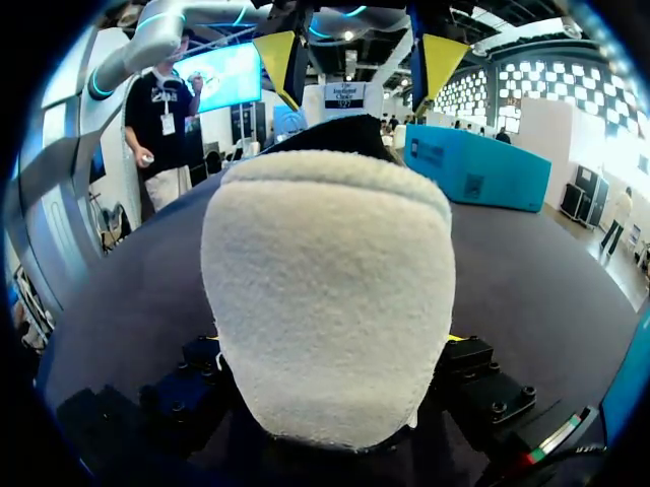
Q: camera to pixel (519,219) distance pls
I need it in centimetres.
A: About 31.5 centimetres from the camera.
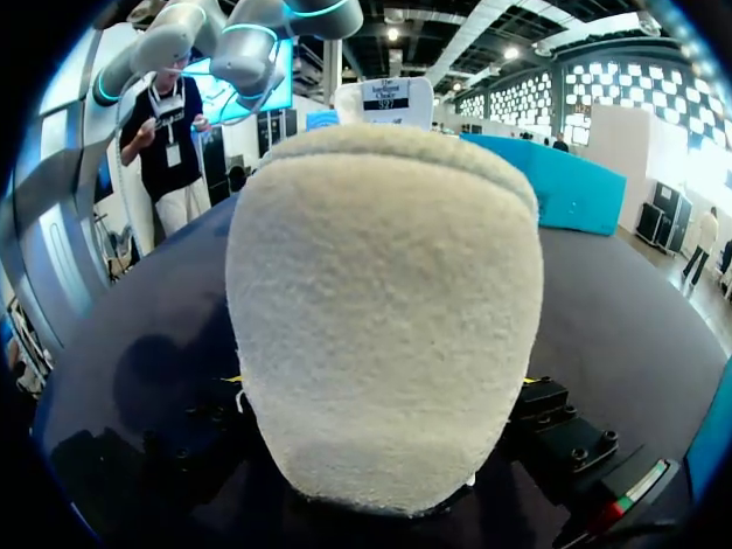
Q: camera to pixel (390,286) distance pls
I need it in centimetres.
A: About 4.3 centimetres from the camera.
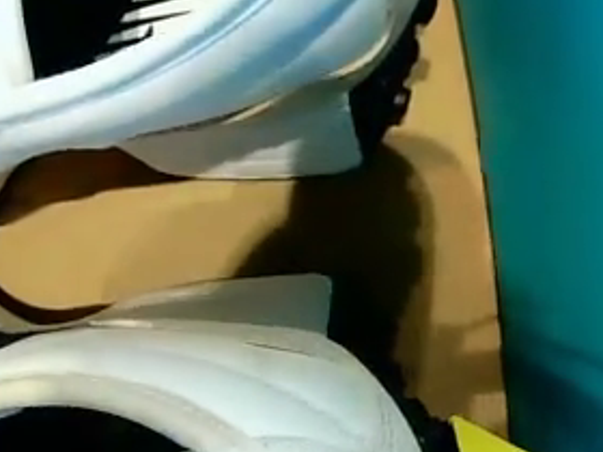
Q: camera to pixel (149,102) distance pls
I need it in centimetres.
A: About 7.7 centimetres from the camera.
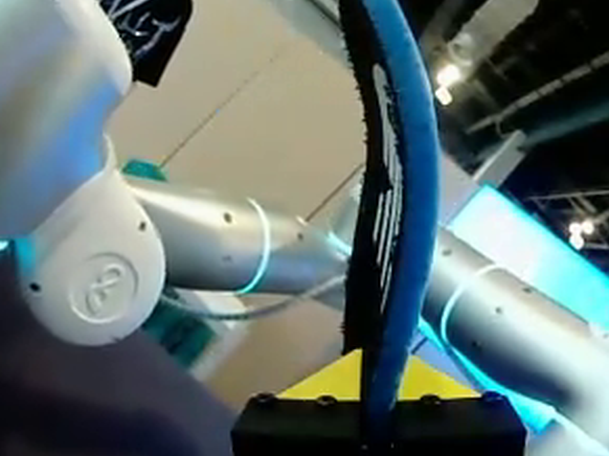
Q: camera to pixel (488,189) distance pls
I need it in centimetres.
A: About 167.3 centimetres from the camera.
